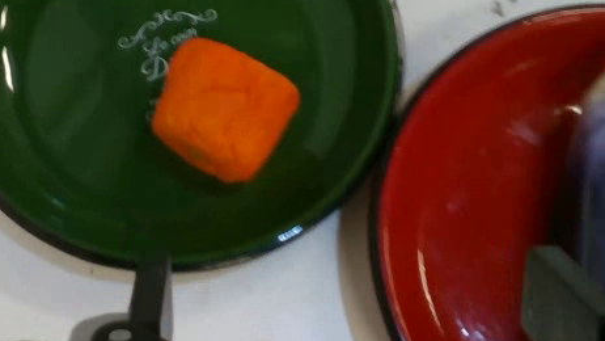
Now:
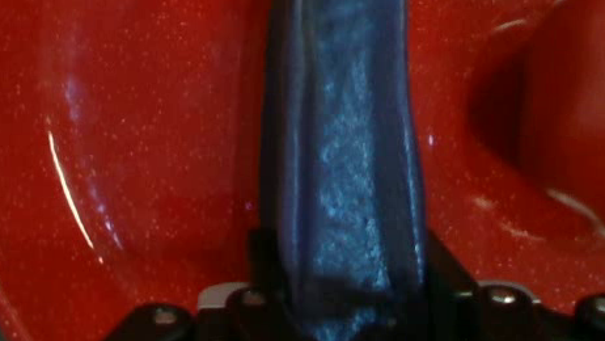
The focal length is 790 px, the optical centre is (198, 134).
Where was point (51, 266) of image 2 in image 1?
[422, 337]
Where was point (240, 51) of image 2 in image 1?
[525, 237]
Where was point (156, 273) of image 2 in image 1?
out of view
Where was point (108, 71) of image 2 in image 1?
[449, 235]
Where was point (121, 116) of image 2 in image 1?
[455, 262]
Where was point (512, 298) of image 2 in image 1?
on the gripper
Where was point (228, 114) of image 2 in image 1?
[517, 272]
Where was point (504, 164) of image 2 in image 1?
out of view
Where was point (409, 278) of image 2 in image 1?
out of view
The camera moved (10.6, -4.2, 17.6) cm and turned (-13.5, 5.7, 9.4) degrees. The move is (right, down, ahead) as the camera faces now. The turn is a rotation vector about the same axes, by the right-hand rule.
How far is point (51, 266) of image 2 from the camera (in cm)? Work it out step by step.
In image 1: (422, 337)
Lens distortion: small
Without the rotation = (422, 337) rotated by (13.5, -5.7, -9.4) degrees = (348, 114)
Parallax in x = 348 - 51 = 297 px
Pixels from centre = 348 - 198 = 150 px
Depth = (focal length * move right - pixels from centre * move ahead) / parallax = (790 * 10.6 - 150 * 17.6) / 297 = (8374 - 2640) / 297 = 5734 / 297 = 19.3 cm
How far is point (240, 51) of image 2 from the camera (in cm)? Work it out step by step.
In image 1: (525, 237)
Lens distortion: small
Without the rotation = (525, 237) rotated by (13.5, -5.7, -9.4) degrees = (434, 3)
Parallax in x = 434 - 240 = 194 px
Pixels from centre = 434 - 198 = 236 px
Depth = (focal length * move right - pixels from centre * move ahead) / parallax = (790 * 10.6 - 236 * 17.6) / 194 = (8374 - 4153.6) / 194 = 4220.4 / 194 = 21.8 cm
